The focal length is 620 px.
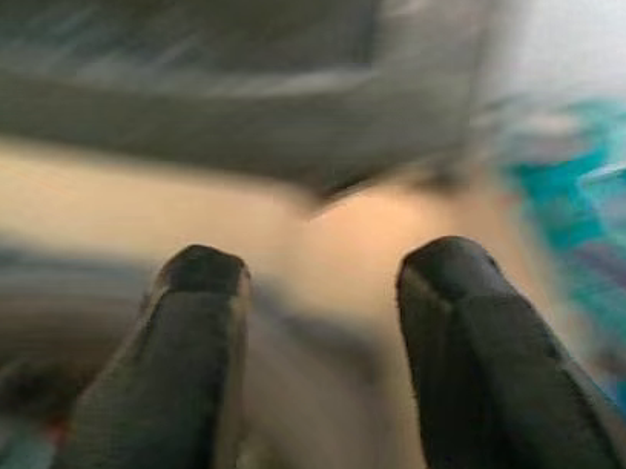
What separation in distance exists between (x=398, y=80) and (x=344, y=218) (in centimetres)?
8.0

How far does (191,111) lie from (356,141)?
92mm

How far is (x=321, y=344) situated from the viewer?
38.7 cm

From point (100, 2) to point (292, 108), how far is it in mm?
116

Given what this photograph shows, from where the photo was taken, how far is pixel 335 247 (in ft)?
1.171

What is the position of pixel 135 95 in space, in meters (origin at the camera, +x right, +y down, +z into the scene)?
(-0.098, -0.077, 0.334)

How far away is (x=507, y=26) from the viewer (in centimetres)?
31.0

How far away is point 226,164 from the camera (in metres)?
0.344

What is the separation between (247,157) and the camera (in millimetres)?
341

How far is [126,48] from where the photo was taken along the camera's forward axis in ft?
1.079

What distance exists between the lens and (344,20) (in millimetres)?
315

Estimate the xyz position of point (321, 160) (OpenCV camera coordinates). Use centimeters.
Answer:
(0.4, -4.1, 33.9)

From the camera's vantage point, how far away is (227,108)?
1.092 feet

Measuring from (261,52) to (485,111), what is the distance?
12.1 cm

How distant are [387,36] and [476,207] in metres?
0.107

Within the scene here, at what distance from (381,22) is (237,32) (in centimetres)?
7.5

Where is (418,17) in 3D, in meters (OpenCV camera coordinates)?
(0.052, -0.109, 0.311)

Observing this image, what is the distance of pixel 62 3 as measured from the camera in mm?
320
